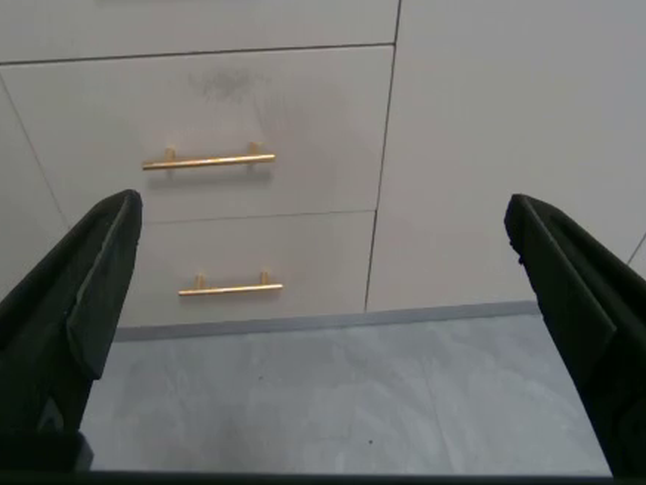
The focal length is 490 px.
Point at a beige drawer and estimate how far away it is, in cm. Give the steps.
Position in the image: (108, 110)
Edge pixels: (33, 146), (383, 128)
Size in the image = √((383 − 33)² + (146 − 128)²) = 350 px
True size ≈ 41.8 cm
Distance from the camera = focal length × true size ÷ size in the image = 490 × 41.8 ÷ 350 = 58.5 cm
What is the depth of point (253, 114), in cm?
56.5
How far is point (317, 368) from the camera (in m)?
0.804
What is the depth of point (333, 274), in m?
0.784
